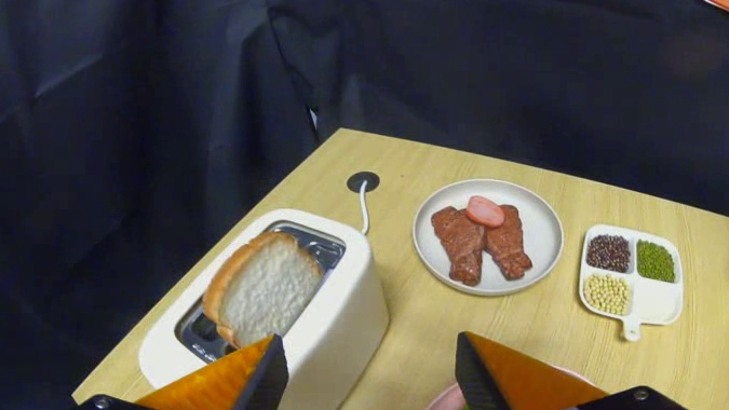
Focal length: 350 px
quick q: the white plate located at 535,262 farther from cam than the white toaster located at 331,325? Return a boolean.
true
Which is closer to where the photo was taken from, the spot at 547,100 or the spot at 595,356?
For the spot at 547,100 versus the spot at 595,356, closer to the camera is the spot at 595,356.
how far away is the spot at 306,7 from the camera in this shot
From where the picture was taken, the spot at 306,7 is about 756 mm away.
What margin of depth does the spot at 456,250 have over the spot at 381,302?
Measured from the camera, the spot at 456,250 sits behind the spot at 381,302 by 105 mm.
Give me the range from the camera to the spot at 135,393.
The spot at 135,393 appears at a camera distance of 324 mm.
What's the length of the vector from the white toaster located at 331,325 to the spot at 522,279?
Between the white toaster located at 331,325 and the spot at 522,279, the distance is 272 mm.
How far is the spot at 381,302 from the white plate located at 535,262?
Measured point to point, the spot at 381,302 and the white plate located at 535,262 are 218 mm apart.
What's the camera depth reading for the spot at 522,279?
The depth of the spot at 522,279 is 394 mm.
